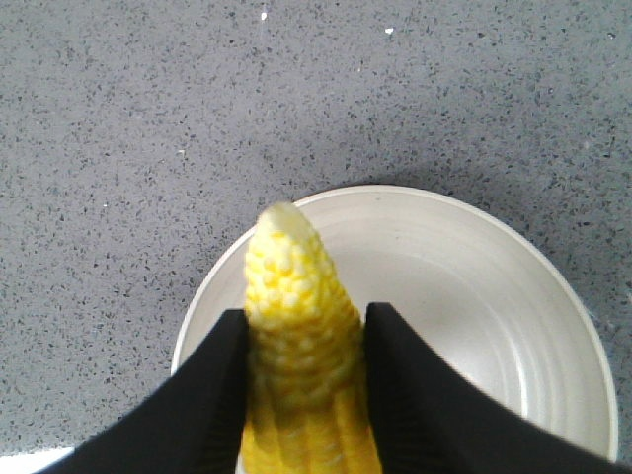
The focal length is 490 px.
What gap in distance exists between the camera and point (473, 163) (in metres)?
0.26

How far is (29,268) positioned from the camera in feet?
0.99

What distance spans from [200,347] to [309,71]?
21.7 centimetres

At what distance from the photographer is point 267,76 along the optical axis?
0.945 ft

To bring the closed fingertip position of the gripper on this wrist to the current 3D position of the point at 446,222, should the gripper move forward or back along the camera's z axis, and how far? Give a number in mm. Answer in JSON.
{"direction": "forward", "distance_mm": 111}

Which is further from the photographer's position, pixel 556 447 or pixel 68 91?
pixel 68 91

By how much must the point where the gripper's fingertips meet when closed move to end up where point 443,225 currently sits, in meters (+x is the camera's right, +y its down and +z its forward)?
(0.067, -0.026, 0.112)

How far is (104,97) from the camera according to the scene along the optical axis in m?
0.31

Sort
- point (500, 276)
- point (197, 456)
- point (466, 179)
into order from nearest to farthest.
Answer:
point (197, 456)
point (500, 276)
point (466, 179)

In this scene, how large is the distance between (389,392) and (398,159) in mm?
198

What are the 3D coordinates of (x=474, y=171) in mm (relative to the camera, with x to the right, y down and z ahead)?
(89, -23, 255)

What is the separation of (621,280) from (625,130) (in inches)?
2.94

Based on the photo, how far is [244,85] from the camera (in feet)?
0.95

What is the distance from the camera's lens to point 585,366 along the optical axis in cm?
21.0

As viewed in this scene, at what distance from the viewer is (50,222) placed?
303 mm

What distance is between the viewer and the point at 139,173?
0.29 metres

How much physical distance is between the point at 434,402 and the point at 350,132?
21.1 centimetres

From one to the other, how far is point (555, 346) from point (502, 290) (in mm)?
32

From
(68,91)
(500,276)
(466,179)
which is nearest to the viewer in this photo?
(500,276)

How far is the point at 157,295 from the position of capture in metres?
0.28

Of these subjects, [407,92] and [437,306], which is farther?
[407,92]

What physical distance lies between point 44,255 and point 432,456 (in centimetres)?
29.6

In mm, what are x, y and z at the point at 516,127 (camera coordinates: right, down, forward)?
(111, -46, 255)

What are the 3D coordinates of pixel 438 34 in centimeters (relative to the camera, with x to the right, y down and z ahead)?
(7.5, -10.1, 27.1)

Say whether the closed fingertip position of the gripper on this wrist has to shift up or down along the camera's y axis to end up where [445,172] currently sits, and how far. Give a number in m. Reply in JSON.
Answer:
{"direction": "up", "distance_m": 0.053}

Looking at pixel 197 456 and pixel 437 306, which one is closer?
pixel 197 456

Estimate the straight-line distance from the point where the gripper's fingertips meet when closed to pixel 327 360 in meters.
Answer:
0.03
